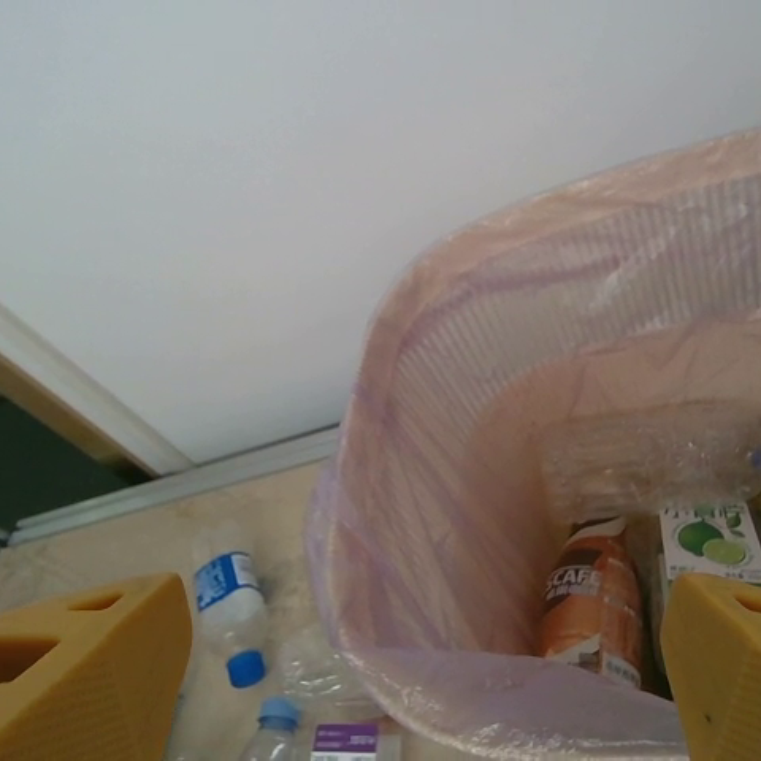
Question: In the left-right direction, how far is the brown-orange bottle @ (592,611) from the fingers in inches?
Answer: 3.6 inches to the right

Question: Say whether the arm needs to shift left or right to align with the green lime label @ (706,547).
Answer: right

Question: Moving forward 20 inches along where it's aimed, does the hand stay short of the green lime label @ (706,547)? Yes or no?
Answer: no

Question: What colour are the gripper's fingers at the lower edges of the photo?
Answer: The gripper's fingers are a yellow-orange colour.

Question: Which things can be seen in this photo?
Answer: In view are two gripper fingers, a bin with a translucent liner, several plastic bottles, a package with a lime picture, a purple and white label, a floor and a pale wall.

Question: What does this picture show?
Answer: A gripper's two fingers are held over a lined bin containing discarded drink packaging, with more plastic bottles lying on the floor beside it next to a pale wall.

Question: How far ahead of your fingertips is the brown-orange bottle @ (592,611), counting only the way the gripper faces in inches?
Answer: 7.2 inches

